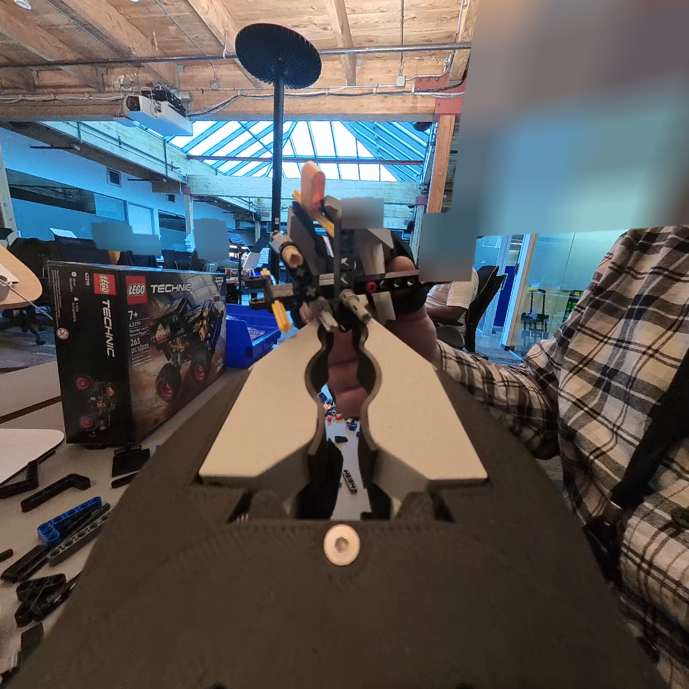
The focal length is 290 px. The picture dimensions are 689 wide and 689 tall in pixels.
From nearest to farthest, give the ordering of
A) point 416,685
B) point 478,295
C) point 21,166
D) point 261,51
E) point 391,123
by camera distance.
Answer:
1. point 416,685
2. point 261,51
3. point 478,295
4. point 391,123
5. point 21,166

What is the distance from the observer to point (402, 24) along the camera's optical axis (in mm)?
3019

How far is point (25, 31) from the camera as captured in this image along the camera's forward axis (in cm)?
327.8

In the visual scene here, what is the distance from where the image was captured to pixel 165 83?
3966 mm

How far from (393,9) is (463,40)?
768mm

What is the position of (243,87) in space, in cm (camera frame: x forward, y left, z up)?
(388.2, 135.7, 345.3)

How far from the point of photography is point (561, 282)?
352.6 cm

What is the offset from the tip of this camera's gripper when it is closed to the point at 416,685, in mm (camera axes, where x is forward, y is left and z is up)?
(-115, -9, -58)

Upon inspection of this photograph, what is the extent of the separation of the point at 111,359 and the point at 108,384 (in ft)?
0.094

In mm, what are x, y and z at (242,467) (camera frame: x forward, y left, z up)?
(65, 23, -28)

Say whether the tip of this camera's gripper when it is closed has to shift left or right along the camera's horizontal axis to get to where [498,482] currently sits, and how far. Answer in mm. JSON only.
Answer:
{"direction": "right", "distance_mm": 33}

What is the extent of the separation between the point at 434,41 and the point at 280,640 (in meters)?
4.745

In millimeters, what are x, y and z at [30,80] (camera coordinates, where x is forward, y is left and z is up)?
(4126, 4479, 3762)

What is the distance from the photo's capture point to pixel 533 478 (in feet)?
0.209

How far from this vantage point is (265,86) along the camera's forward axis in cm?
380.3

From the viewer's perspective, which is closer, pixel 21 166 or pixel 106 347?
pixel 106 347

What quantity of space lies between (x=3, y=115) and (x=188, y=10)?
376.5 cm

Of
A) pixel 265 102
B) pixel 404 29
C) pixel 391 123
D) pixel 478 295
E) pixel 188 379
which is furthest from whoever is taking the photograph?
pixel 391 123

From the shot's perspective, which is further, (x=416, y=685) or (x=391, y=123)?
(x=391, y=123)

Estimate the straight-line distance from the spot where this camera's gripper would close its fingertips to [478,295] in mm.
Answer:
1887

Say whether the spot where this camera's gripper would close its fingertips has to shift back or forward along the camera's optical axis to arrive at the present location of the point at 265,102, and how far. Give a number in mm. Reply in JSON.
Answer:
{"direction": "forward", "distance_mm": 3755}

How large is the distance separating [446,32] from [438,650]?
465.7 cm

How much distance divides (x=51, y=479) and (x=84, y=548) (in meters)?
0.106

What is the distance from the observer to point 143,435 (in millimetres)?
336

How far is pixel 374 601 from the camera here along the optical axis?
4.3cm

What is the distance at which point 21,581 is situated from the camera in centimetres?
18.7

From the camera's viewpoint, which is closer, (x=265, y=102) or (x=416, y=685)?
(x=416, y=685)
